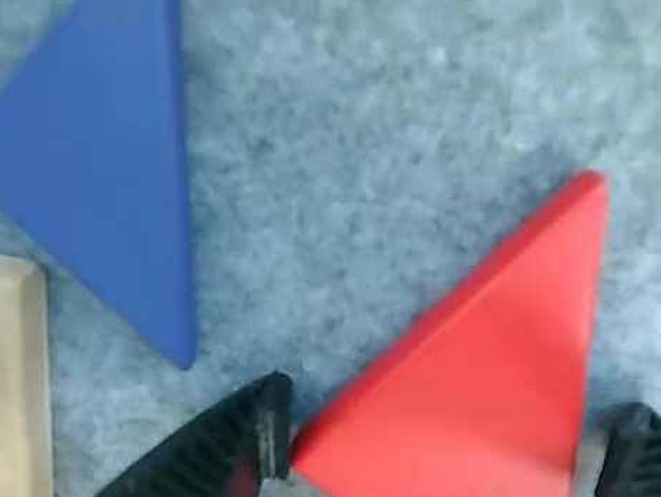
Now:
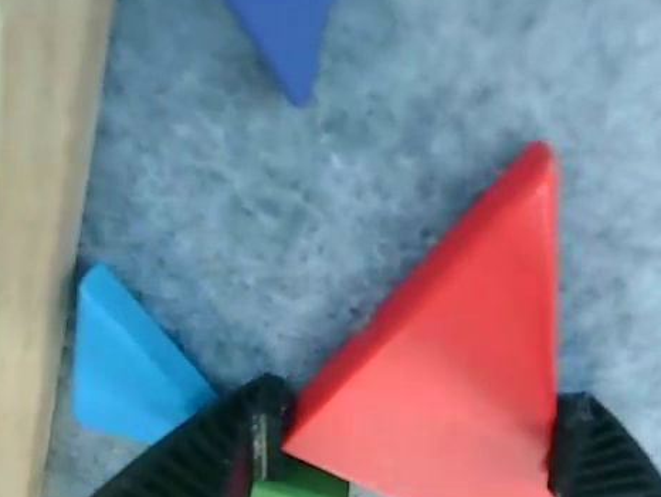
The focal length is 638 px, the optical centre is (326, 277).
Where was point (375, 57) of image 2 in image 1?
[242, 316]
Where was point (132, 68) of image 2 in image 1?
[70, 359]
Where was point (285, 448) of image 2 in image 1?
on the gripper
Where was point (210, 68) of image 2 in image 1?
[126, 347]
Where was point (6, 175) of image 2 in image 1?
out of view
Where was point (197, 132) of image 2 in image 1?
[128, 392]
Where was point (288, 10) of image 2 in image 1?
[157, 313]
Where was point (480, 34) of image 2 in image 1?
[312, 286]
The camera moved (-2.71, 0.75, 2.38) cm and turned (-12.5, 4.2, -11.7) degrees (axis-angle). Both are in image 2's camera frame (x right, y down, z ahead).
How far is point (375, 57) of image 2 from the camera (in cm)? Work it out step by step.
Same point in image 1: (242, 316)
Lens distortion: small
Corrected for the turn = (242, 316) rotated by (12.5, -4.2, 11.7) degrees = (201, 153)
Shift in x = 201 - 375 = -174 px
Pixels from centre = 201 - 326 = -125 px
Depth = (focal length * move right - pixels from centre * move ahead) / shift = (638 * (-2.71) - (-125) * 2.38) / (-174) = (-1728.98 - (-297.5)) / (-174) = -1431.48 / (-174) = 8.2 cm
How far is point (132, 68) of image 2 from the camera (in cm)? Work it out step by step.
Same point in image 1: (70, 359)
Lens distortion: small
Corrected for the turn = (70, 359) rotated by (12.5, -4.2, 11.7) degrees = (15, 160)
Shift in x = 15 - 132 = -117 px
Pixels from centre = 15 - 326 = -311 px
Depth = (focal length * move right - pixels from centre * move ahead) / shift = (638 * (-2.71) - (-311) * 2.38) / (-117) = (-1728.98 - (-740.18)) / (-117) = -988.8 / (-117) = 8.5 cm
